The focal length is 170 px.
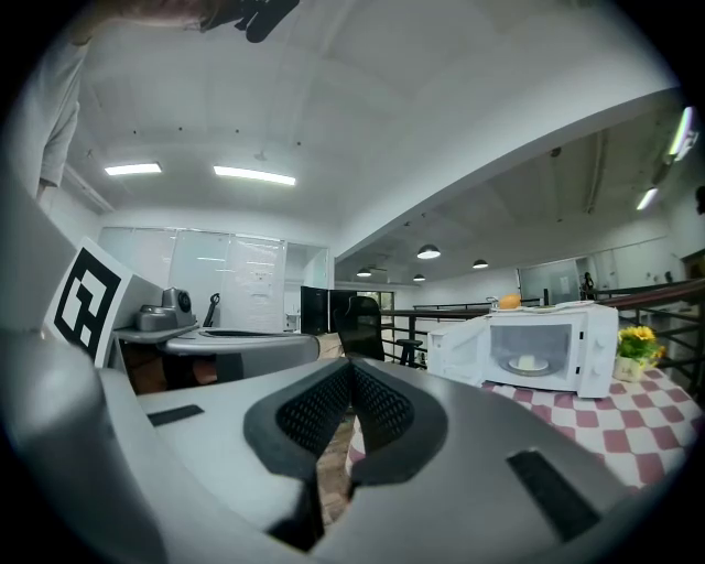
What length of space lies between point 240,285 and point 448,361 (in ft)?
10.701

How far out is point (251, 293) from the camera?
2753 millimetres

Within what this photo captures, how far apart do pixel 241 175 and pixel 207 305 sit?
218.8 centimetres

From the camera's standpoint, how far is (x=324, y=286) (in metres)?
3.535

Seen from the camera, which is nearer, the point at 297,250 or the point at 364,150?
the point at 364,150

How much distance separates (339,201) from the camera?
144.89 inches

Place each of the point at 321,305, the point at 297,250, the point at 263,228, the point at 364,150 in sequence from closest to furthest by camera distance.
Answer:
1. the point at 321,305
2. the point at 364,150
3. the point at 263,228
4. the point at 297,250

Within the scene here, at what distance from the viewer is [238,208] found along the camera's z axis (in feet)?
9.037

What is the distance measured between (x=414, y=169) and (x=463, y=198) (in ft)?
6.395

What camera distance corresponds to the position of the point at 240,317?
2.589 meters

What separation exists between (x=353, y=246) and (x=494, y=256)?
14.524ft

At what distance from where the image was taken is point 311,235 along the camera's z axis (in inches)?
135.80

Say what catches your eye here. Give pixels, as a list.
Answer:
- microwave (530,347)

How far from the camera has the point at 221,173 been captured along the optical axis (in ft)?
5.702

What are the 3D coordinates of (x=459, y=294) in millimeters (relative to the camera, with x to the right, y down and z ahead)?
(3799, 534, 5314)

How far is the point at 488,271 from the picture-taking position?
173.06 inches

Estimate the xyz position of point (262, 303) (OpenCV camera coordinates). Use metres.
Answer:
(-1.682, 0.441, 2.833)

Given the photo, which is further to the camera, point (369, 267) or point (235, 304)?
point (369, 267)
